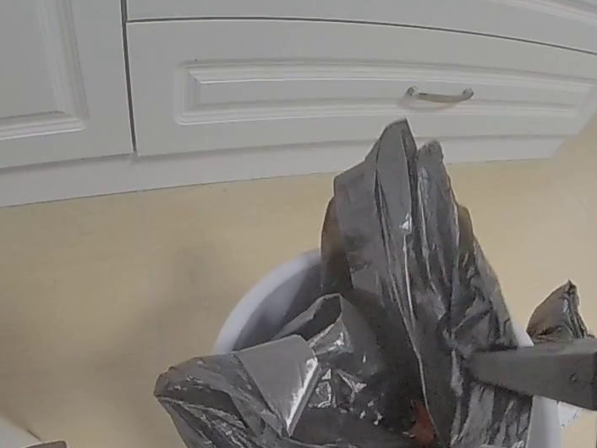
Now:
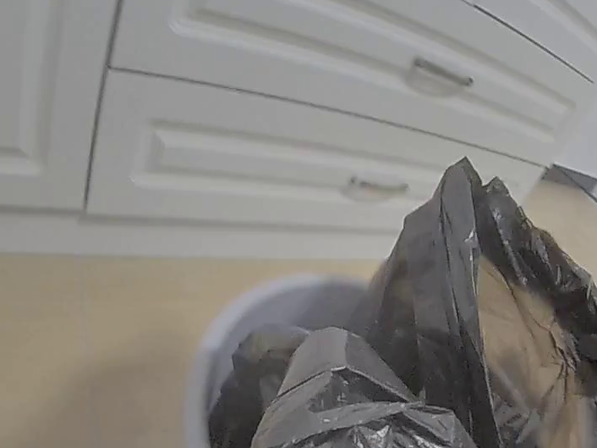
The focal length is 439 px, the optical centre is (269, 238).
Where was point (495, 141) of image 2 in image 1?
[572, 38]
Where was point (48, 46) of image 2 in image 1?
[60, 12]
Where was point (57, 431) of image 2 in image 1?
[129, 366]
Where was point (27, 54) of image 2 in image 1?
[42, 24]
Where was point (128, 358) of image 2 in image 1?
[189, 291]
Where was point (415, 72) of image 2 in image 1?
out of view
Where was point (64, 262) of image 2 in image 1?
[125, 200]
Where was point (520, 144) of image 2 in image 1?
out of view
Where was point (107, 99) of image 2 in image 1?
[133, 50]
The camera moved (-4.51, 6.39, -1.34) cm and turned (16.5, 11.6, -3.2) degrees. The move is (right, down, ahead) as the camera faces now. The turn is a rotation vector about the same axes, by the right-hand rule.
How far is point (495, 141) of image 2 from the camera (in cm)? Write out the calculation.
Same point in image 1: (572, 38)
Lens distortion: too large to triangulate
Depth by eye ≈ 66.1 cm
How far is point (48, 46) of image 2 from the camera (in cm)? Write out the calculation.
Same point in image 1: (60, 12)
Lens distortion: too large to triangulate
Depth by eye ≈ 36.1 cm
